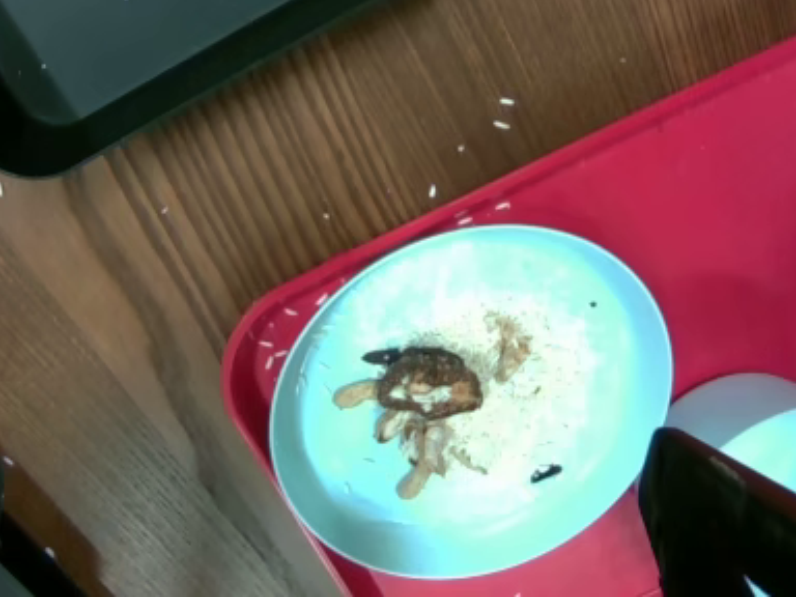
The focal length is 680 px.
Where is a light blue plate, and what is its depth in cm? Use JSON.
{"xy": [440, 535], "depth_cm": 33.4}
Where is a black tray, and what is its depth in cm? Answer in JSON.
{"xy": [36, 129], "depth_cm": 24.9}
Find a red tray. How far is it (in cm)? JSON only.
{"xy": [745, 189], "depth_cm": 30.3}
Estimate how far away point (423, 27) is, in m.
0.263
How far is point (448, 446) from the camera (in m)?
0.314
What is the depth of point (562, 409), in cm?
32.0
